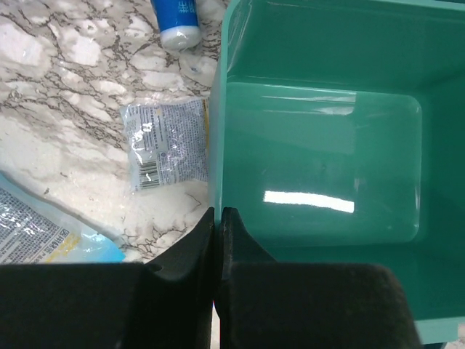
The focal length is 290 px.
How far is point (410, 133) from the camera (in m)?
0.265
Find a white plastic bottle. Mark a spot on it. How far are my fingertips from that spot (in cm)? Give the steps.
Where the fingertips would meet: pixel (221, 213), depth ≈ 14.9 cm
White plastic bottle: pixel (176, 14), depth ≈ 19.2 cm
Forward = object depth - fingertip depth = 19.2 - 14.9 = 4.3 cm
Right of the fingertips ≈ -3.2 cm
Down from the fingertips ≈ -13.0 cm
Straight-line distance = sqrt(forward^2 + right^2 + down^2) = sqrt(4.3^2 + (-3.2)^2 + (-13.0)^2) = 14.1 cm
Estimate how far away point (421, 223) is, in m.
0.270
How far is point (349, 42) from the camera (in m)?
0.181
